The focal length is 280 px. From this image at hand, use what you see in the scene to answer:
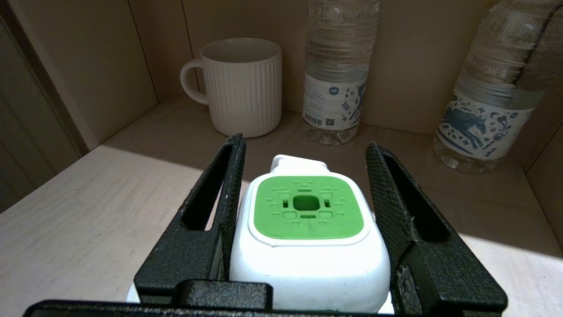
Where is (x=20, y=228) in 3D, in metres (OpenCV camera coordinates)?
(-0.226, 0.060, 0.241)

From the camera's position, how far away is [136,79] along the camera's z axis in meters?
0.365

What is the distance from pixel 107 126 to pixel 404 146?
0.360m

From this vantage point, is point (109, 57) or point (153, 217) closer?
point (153, 217)

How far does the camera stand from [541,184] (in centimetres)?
27.4

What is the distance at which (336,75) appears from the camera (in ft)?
0.930

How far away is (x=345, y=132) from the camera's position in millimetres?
329

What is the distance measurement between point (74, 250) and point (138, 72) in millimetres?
236

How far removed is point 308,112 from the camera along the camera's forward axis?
327 mm

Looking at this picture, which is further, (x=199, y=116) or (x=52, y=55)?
(x=199, y=116)

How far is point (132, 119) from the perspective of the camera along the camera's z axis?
37.6 cm

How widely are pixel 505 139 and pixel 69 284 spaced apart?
387 millimetres

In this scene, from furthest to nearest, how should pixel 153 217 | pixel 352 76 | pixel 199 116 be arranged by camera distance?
pixel 199 116, pixel 352 76, pixel 153 217

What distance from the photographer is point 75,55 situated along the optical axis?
0.920ft

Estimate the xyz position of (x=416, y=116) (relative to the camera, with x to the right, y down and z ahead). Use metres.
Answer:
(0.166, -0.052, 0.348)

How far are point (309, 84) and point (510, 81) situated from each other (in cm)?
17.9

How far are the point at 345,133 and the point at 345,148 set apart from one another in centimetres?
1.9

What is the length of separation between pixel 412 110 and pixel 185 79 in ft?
0.925

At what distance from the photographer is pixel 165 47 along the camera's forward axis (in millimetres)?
391

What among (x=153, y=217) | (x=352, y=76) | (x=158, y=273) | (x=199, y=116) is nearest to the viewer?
(x=158, y=273)

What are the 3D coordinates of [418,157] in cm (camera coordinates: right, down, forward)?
(15.6, -0.1, 32.2)

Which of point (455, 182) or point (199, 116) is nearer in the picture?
point (455, 182)

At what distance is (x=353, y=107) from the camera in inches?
12.22
